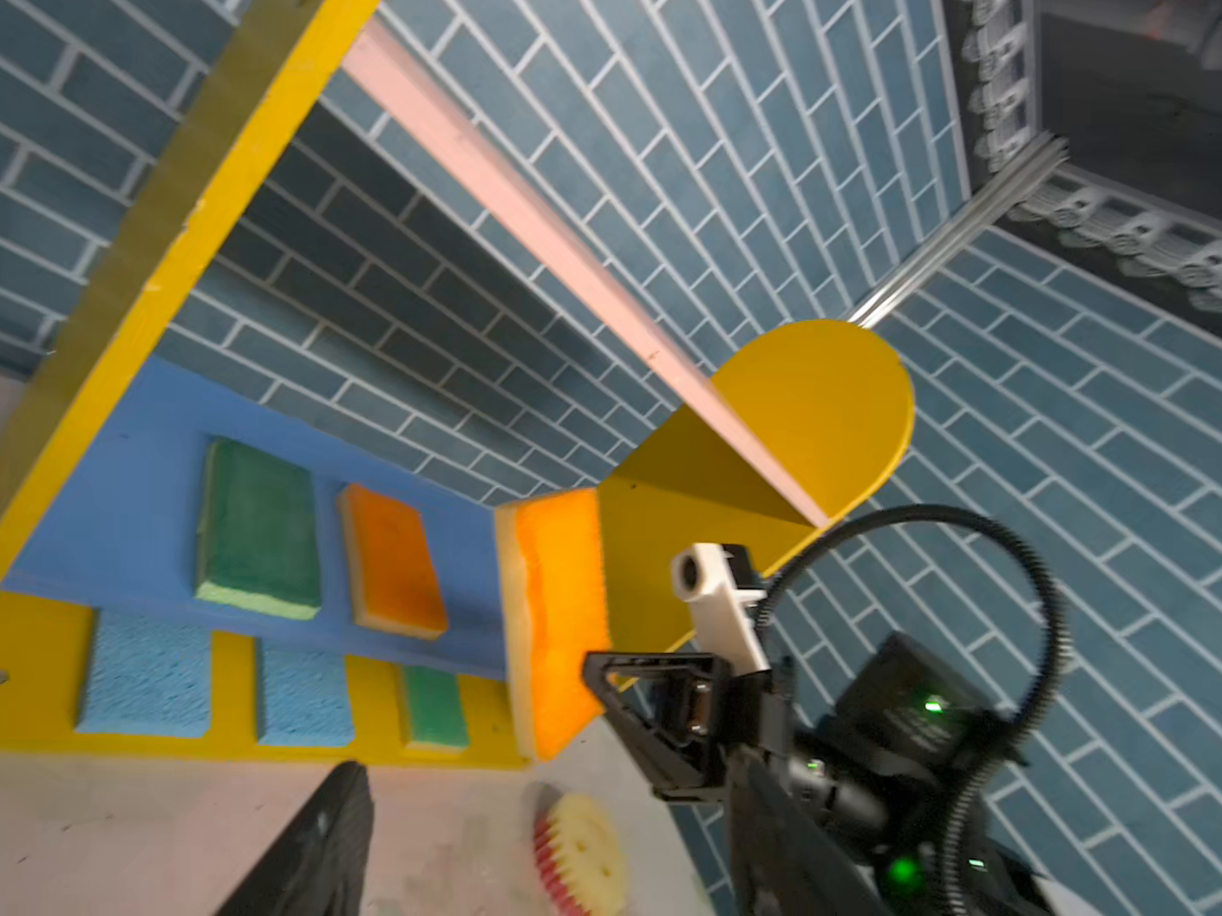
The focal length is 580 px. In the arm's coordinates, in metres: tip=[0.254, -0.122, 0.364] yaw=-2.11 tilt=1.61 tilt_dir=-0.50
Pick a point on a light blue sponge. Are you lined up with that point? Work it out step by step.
Light blue sponge: at (146, 674)
Where the gripper would land if lowered vertically: below the picture
Offset right in the picture ≈ -0.044 m
Offset up in the picture ≈ 0.245 m
Picture right, in the arm's axes = (cos(yaw), sin(yaw)) = (cos(-2.11), sin(-2.11)) = (-0.513, -0.858)
Picture up, in the arm's axes = (-sin(yaw), cos(yaw)) = (0.858, -0.513)
Move = offset right × picture right + offset up × picture up = -0.044 × (-0.513, -0.858) + 0.245 × (0.858, -0.513) = (0.233, -0.088) m
Goal = tip + move = (0.254, -0.122) + (0.233, -0.088) = (0.487, -0.210) m
Distance to move = √(0.233² + (-0.088)²) = 0.249 m
Lined up (within 0.02 m)? 0.249 ≥ 0.02, so no
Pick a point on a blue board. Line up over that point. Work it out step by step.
Blue board: at (118, 507)
Where the gripper would land if lowered vertically: below the picture
Offset right in the picture ≈ -0.114 m
Offset up in the picture ≈ 0.223 m
Picture right, in the arm's axes = (cos(yaw), sin(yaw)) = (cos(-2.11), sin(-2.11)) = (-0.513, -0.858)
Picture up, in the arm's axes = (-sin(yaw), cos(yaw)) = (0.858, -0.513)
Move = offset right × picture right + offset up × picture up = -0.114 × (-0.513, -0.858) + 0.223 × (0.858, -0.513) = (0.250, -0.017) m
Goal = tip + move = (0.254, -0.122) + (0.250, -0.017) = (0.504, -0.139) m
Distance to move = √(0.250² + (-0.017)²) = 0.251 m
Lined up before the move (within 0.02 m)? 0.251 ≥ 0.02, so no
